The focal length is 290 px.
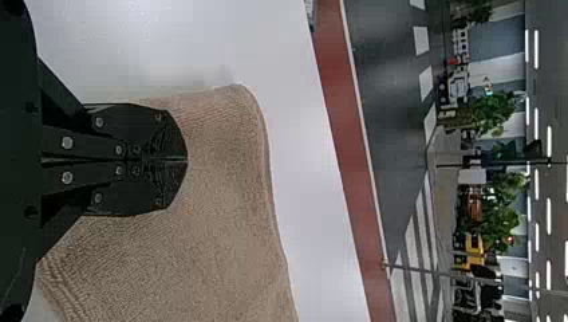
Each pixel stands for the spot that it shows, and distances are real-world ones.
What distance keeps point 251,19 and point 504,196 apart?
13293mm

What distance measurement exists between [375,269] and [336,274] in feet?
9.898

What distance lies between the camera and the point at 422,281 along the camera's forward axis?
529.4 cm

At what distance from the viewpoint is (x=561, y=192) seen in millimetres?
7420

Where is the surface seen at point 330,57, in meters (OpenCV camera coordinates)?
(0.387, -0.863, 2.433)

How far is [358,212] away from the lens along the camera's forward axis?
2.776 m

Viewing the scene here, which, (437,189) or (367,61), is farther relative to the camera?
(437,189)

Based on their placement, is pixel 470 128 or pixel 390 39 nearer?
pixel 390 39

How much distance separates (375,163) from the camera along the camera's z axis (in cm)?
332.0

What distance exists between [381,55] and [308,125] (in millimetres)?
3819

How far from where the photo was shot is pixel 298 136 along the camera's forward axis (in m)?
0.371

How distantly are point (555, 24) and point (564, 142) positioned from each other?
3.109 m

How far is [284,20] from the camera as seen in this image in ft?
1.169

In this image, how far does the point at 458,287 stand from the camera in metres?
7.467

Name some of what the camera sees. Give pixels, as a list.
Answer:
- towel (220, 220)

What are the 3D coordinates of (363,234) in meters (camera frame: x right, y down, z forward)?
(0.785, 0.733, 2.860)

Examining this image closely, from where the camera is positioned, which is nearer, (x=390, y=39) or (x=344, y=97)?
(x=344, y=97)

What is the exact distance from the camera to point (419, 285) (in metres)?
5.048
